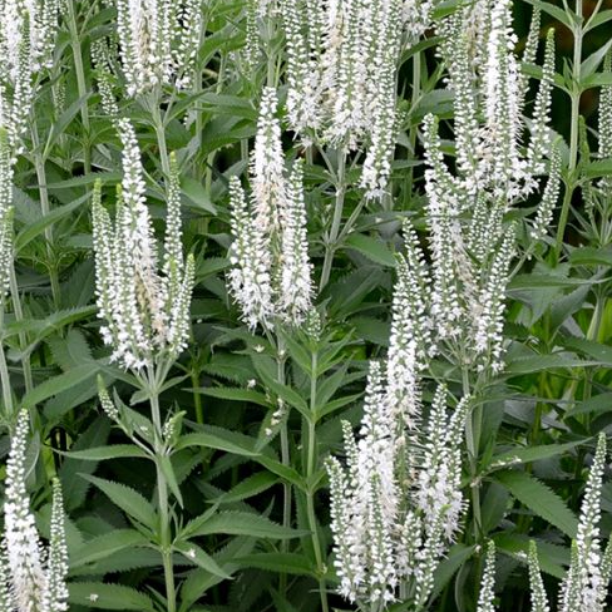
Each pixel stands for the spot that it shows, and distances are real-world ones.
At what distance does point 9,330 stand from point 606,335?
9.46 feet

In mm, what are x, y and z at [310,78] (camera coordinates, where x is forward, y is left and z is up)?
(4143, -10, 514)

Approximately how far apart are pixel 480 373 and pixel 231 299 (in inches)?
24.0

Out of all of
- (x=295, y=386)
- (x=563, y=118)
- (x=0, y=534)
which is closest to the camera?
(x=0, y=534)

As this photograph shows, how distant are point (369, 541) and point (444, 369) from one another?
0.60 m

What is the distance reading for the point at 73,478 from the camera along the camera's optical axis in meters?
4.04

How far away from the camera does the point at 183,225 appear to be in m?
4.49

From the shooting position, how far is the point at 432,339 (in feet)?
12.8

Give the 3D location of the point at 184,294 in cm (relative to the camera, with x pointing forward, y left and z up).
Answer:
(348, 23, 2)

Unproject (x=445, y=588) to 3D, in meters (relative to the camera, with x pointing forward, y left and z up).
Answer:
(4.30, -0.32, -0.66)

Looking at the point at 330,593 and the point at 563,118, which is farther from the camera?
the point at 563,118

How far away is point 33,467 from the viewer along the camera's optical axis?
363 centimetres

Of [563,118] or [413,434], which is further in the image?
[563,118]

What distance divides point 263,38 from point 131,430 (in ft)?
4.02

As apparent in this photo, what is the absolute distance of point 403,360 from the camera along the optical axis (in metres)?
3.51

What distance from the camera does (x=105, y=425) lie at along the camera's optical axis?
164 inches

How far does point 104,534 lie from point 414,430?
2.17 feet

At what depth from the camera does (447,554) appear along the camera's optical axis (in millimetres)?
3965

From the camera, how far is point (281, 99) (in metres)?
4.56

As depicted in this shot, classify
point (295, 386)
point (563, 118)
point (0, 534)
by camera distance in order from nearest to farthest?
point (0, 534)
point (295, 386)
point (563, 118)

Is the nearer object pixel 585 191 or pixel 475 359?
pixel 475 359

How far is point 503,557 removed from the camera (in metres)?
4.25

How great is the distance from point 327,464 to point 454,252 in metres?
0.59
